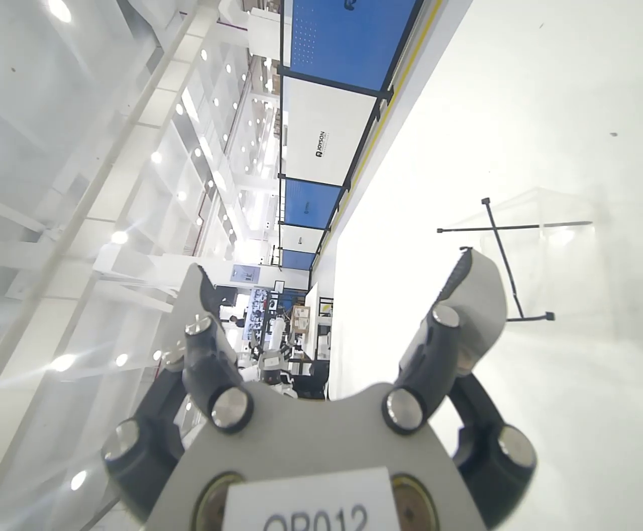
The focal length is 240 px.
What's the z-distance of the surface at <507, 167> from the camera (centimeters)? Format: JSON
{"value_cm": 21.4}
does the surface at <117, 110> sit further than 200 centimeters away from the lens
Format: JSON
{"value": true}
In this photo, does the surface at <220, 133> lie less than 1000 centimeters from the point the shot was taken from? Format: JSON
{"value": true}
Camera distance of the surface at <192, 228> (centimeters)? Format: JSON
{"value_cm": 553.0}
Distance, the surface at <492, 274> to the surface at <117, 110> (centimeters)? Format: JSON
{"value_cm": 504.0}
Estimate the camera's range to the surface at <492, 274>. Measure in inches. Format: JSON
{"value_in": 3.4}
